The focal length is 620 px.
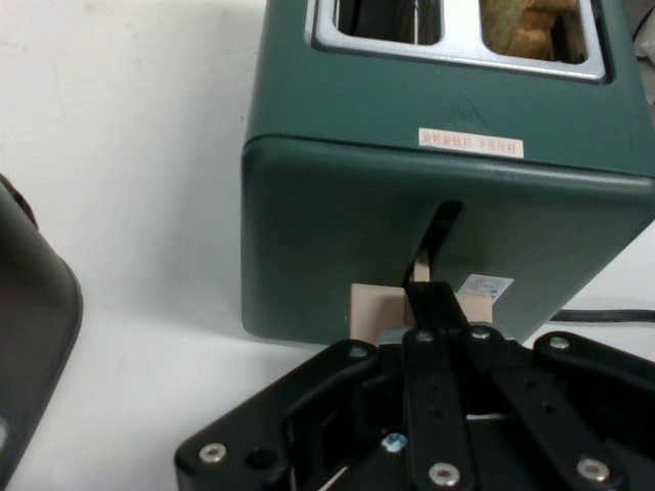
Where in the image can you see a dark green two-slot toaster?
(337, 225)

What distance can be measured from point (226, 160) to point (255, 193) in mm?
203

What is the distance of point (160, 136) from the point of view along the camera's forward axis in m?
0.393

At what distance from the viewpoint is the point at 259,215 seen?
0.205 m

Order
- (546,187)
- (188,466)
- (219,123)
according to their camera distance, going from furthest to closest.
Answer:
(219,123) → (546,187) → (188,466)

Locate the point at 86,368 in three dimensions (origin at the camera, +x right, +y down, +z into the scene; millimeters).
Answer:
(-121, 62, 312)

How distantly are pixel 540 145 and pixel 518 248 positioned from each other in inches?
1.45

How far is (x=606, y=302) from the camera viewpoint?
0.360 meters

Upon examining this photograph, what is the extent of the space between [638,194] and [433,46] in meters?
0.076

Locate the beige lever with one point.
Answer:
(369, 306)

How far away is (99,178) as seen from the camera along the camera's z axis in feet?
1.219

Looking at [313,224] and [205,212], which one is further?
[205,212]

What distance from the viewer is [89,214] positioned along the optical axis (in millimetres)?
359

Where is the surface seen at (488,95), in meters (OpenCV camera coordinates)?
(0.049, -0.045, 0.189)

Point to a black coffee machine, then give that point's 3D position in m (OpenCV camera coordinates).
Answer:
[36, 328], at (-0.126, 0.037, 0.271)

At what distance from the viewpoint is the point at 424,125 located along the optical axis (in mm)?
181

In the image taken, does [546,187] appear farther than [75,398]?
No

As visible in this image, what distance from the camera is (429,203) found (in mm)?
184

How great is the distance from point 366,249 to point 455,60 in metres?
0.067

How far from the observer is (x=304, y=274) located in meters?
0.238
